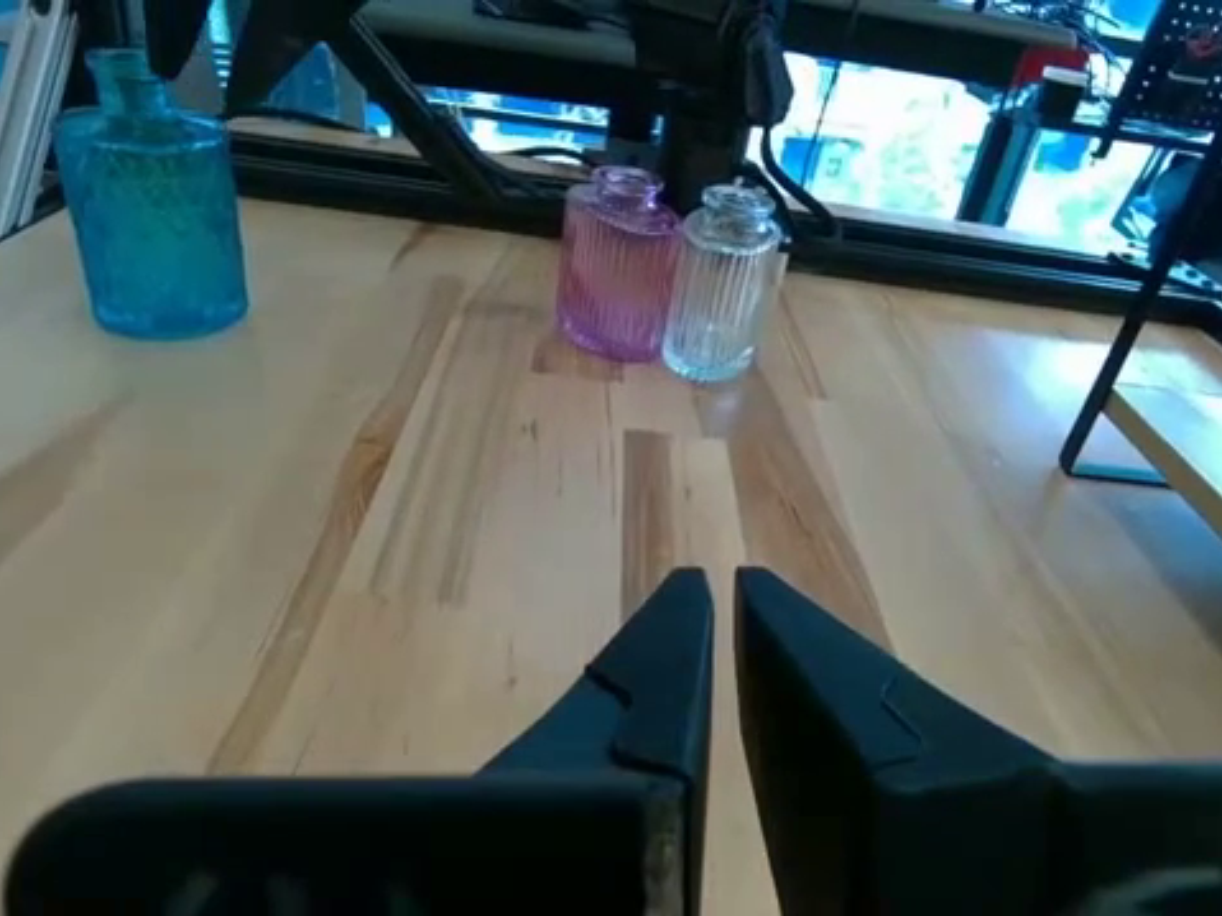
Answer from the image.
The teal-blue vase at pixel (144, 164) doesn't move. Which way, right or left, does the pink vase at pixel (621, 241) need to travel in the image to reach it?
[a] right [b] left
[b]

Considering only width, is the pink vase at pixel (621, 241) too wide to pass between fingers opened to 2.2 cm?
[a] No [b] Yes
[b]

